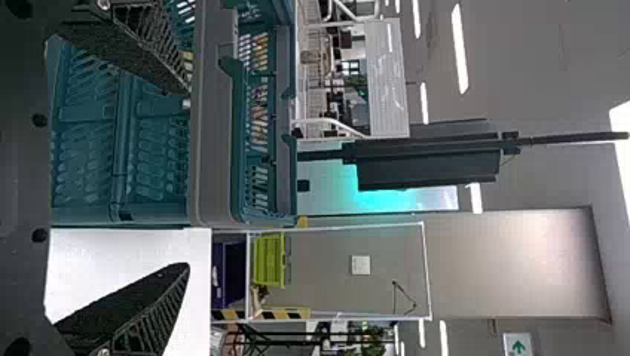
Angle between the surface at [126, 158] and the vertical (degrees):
32
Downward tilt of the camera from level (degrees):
7
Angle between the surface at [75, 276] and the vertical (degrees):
90
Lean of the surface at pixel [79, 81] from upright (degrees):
1
